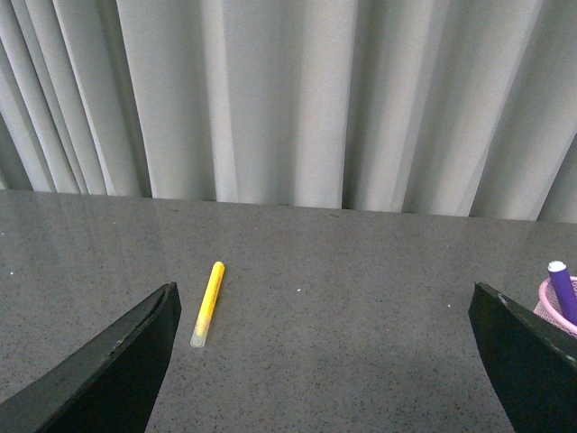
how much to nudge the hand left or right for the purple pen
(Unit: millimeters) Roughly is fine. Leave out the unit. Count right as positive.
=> +251
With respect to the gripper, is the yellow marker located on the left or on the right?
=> left
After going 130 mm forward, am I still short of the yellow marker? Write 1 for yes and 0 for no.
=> 1
